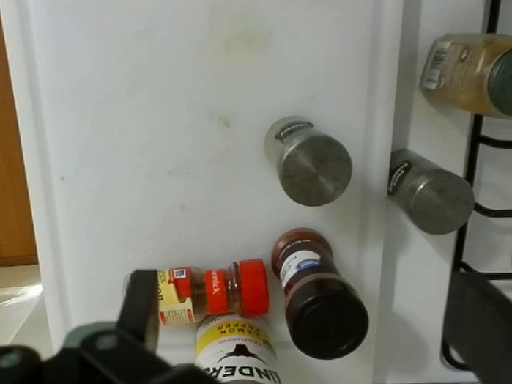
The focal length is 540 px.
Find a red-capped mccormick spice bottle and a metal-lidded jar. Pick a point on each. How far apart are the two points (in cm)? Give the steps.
Red-capped mccormick spice bottle: pixel (200, 292), depth ≈ 41.1 cm
Metal-lidded jar: pixel (311, 162), depth ≈ 32.6 cm
Gap in the image plane ≈ 11.1 cm
Depth gap = 41.1 - 32.6 = 8.5 cm
Distance = √(gap in the image plane² + depth gap²) = √(11.1² + 8.5²) = 14.0 cm
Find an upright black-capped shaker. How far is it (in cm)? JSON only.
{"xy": [318, 292], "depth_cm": 33.5}
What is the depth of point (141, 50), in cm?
38.9
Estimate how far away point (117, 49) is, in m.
0.389
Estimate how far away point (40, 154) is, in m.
0.419
